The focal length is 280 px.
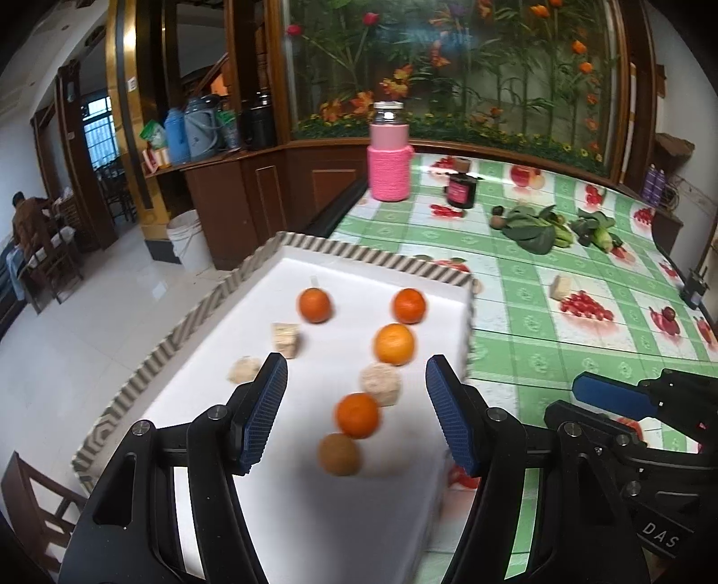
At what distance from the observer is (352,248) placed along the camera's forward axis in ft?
0.959

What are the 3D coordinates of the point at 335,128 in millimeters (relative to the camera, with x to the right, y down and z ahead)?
(-98, -810, 1186)

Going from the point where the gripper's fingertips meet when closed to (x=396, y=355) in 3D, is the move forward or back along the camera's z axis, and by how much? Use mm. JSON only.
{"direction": "forward", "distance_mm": 73}

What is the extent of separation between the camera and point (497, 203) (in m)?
0.497

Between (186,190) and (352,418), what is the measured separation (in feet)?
6.863

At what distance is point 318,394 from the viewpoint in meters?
0.197

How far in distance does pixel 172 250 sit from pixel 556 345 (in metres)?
2.190

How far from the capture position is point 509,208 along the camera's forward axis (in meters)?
0.474

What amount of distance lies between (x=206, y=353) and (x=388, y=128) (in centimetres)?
42.6

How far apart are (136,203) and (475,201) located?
2267mm

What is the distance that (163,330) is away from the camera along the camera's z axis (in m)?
1.270

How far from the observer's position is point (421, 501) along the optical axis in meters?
0.133

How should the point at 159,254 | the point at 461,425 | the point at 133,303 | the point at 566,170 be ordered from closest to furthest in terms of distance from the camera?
the point at 461,425 → the point at 566,170 → the point at 133,303 → the point at 159,254

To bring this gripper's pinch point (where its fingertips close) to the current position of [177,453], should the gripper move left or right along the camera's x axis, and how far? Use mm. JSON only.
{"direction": "left", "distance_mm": 53}

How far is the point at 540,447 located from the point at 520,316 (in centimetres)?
23.4

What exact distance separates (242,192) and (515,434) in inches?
58.35

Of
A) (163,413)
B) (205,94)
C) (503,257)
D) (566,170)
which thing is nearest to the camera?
(163,413)

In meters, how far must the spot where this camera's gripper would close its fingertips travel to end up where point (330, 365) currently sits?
0.092

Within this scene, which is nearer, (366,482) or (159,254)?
(366,482)

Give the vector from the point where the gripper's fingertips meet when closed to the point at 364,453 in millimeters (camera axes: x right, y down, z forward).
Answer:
(6, 71, 31)

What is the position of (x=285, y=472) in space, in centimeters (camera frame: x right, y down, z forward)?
(-4.6, 11.6, 14.9)

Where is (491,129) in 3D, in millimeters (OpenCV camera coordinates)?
(648, -786, 1040)

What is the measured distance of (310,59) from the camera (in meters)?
0.992

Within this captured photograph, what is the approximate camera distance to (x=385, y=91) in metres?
1.016

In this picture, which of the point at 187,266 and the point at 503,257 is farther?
the point at 187,266

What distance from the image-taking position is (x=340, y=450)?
0.143m

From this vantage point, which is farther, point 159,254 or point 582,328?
point 159,254
